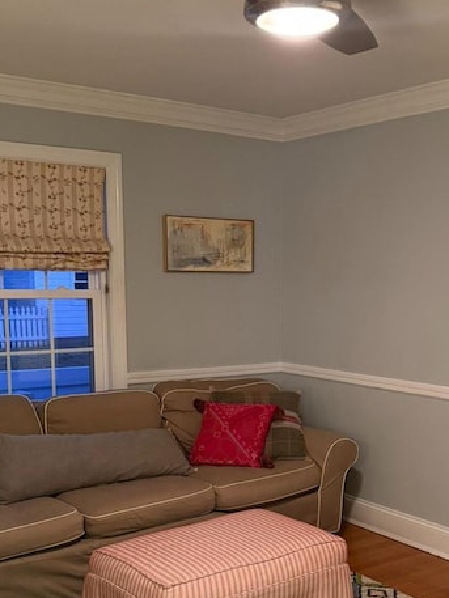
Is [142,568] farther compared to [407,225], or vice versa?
[407,225]

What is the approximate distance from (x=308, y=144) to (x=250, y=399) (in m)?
1.70

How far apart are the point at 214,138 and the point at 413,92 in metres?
1.28

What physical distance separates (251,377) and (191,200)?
1.20 meters

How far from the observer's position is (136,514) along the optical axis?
137 inches

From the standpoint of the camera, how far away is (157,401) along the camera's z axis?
4.39 m

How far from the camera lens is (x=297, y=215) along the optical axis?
510 cm

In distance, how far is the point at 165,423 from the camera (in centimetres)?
434

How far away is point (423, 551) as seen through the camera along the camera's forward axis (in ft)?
13.5

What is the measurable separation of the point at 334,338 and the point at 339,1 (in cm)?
290

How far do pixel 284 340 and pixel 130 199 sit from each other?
56.6 inches

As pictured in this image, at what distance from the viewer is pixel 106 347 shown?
4536mm

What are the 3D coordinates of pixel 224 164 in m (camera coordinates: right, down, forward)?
(0.01, -0.83, 4.96)

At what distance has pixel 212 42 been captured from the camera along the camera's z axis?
338 cm

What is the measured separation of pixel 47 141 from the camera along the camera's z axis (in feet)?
14.2

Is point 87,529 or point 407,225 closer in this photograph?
point 87,529

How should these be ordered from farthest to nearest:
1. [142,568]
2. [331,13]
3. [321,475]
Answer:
[321,475] → [142,568] → [331,13]

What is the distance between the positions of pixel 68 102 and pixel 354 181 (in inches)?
66.3

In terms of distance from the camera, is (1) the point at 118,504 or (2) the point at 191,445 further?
(2) the point at 191,445

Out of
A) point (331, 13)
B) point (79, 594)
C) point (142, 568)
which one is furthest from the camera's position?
point (79, 594)

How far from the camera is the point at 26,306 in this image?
4.36 metres

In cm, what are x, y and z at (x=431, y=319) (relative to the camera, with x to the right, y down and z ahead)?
(114, 12, 417)

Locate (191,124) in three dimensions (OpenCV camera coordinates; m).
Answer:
(-0.19, -1.03, 4.78)
